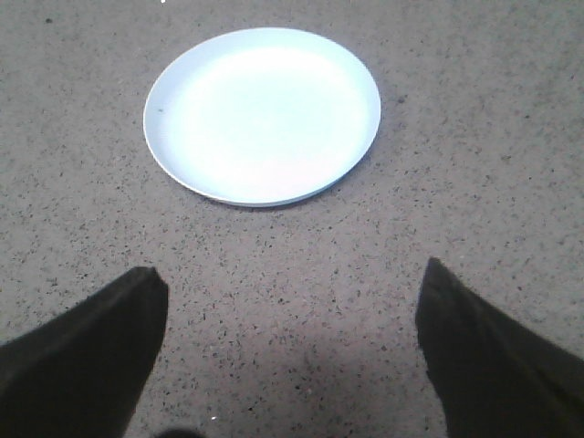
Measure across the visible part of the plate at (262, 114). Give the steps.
True size ≈ 18.2 cm
Edge pixels: (143, 117), (380, 117)
Size in the image = 380 − 143 = 237 px
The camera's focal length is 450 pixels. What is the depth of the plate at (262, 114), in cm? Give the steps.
Depth = focal length × true size ÷ size in the image = 450 × 18.2 ÷ 237 = 34.6 cm
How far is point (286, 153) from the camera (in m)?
0.348
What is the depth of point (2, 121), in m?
0.377
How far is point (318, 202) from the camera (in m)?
0.323
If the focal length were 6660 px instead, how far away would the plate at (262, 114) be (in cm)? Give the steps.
Depth = focal length × true size ÷ size in the image = 6660 × 18.2 ÷ 237 = 511.4 cm
